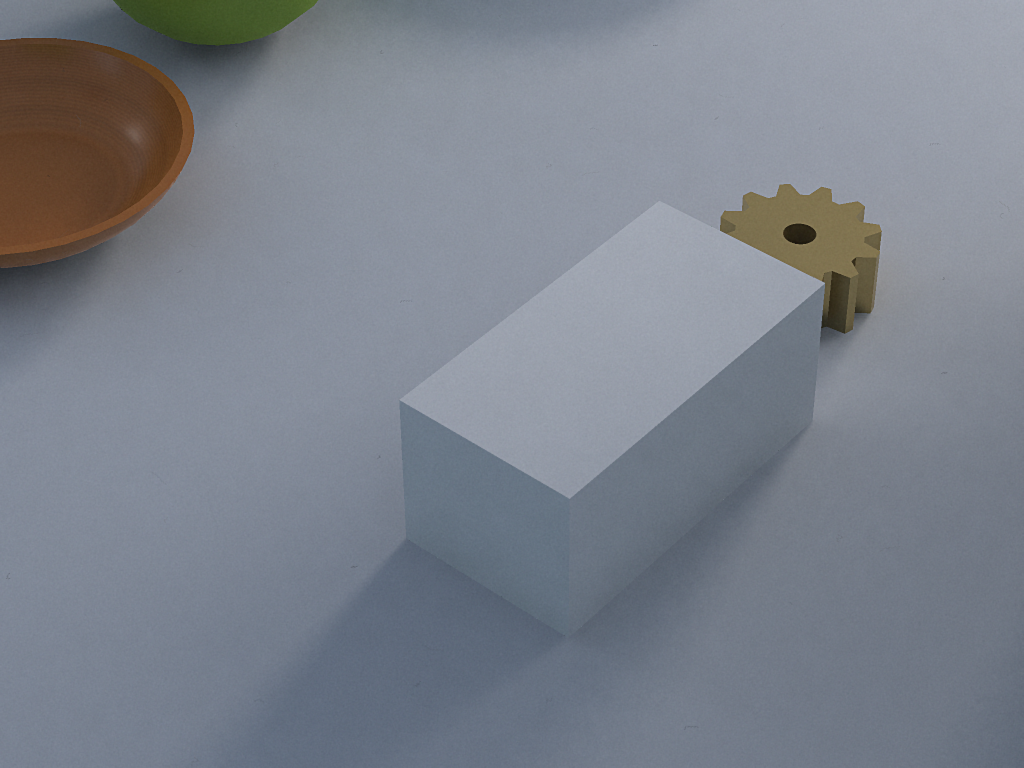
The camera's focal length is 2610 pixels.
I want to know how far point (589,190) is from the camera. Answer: 0.695m.
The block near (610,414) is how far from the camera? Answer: 0.566m.
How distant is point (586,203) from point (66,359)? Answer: 0.144m.
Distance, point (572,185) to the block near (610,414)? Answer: 0.144m.
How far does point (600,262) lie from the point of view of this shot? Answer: 0.605m.
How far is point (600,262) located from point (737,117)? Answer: 0.130m.
